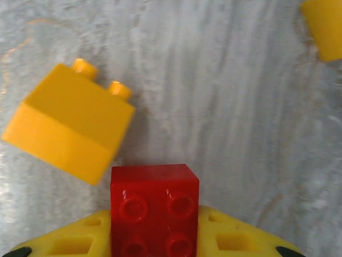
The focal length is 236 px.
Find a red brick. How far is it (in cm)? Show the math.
Pixel: (154, 219)
Endpoints: (111, 220), (197, 220)
Apparent span = 197 - 111 = 86 px
Real span ~ 3.0 cm
Depth = focal length * real span / apparent span = 236 * 3.0 / 86 = 8.2 cm
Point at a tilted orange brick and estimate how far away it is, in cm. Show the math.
Pixel: (68, 123)
Endpoints: (29, 93), (121, 140)
Apparent span = sqrt((121 - 29)**2 + (140 - 93)**2) = 103 px
Real span ~ 3.1 cm
Depth = focal length * real span / apparent span = 236 * 3.1 / 103 = 7.1 cm
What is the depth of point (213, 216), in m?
0.083
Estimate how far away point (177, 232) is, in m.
0.082
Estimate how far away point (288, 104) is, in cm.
11.9
